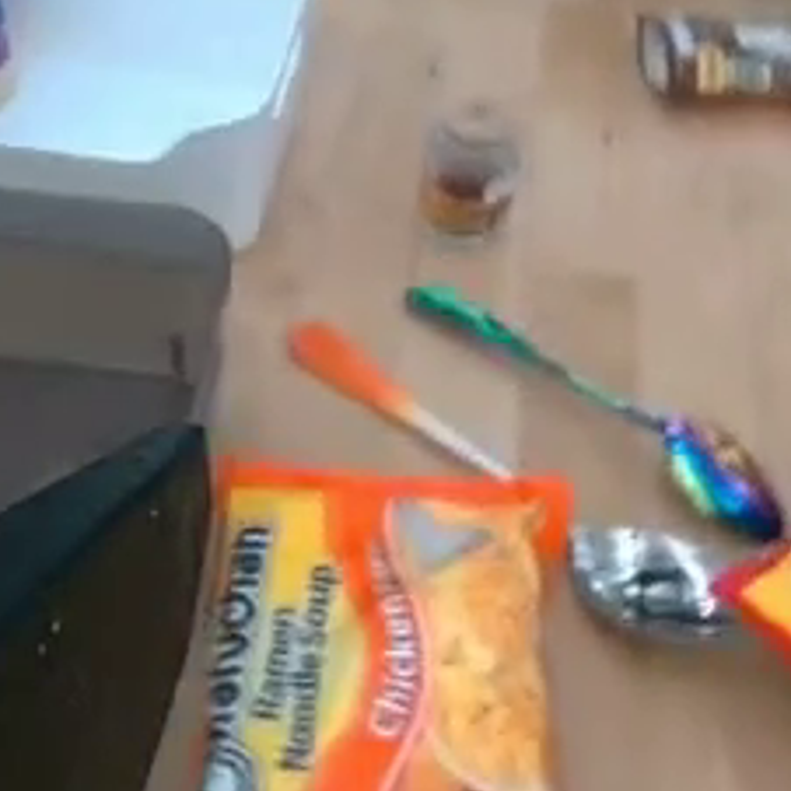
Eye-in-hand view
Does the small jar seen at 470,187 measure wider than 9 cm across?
No.
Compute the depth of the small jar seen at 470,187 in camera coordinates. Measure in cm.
47.3 cm.
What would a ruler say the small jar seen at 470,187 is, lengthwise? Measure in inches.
2.3 in.
